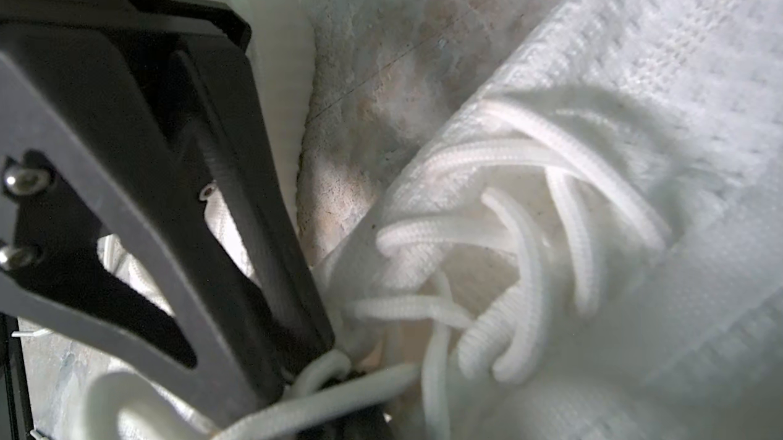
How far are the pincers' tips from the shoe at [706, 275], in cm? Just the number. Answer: 7.6
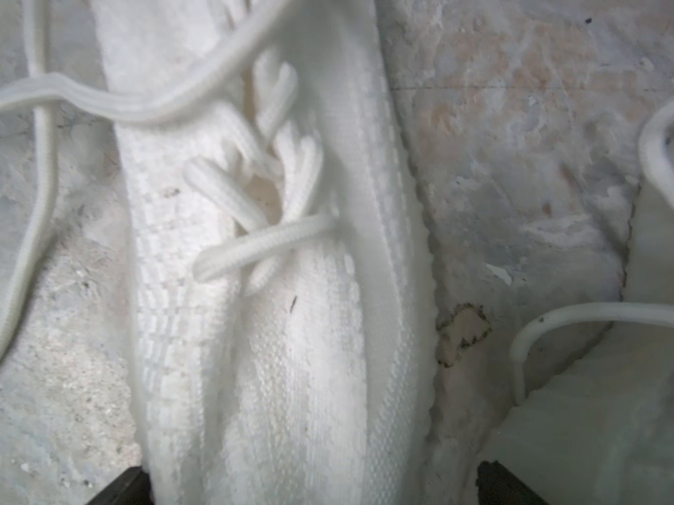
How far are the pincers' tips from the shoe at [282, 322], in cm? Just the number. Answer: 4.5
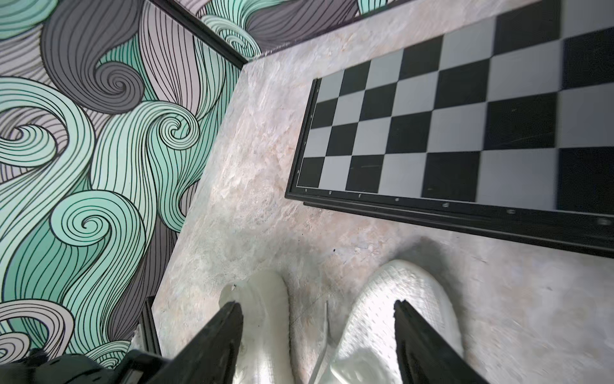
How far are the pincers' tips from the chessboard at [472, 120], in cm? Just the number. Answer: 16.8
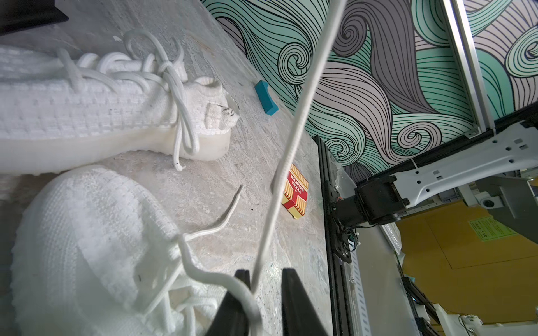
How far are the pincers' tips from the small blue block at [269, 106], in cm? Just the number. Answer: 40.2
